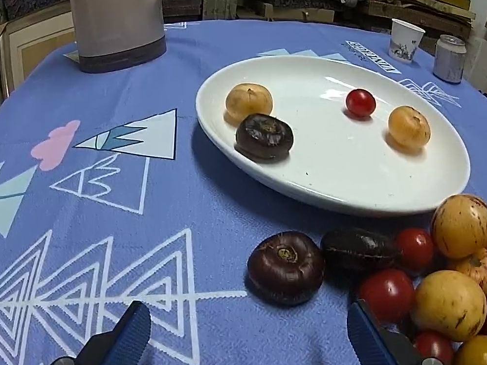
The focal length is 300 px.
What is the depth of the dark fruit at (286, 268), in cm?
16.4
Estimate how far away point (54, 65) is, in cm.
41.6
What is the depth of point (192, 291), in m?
0.164
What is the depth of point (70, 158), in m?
0.241
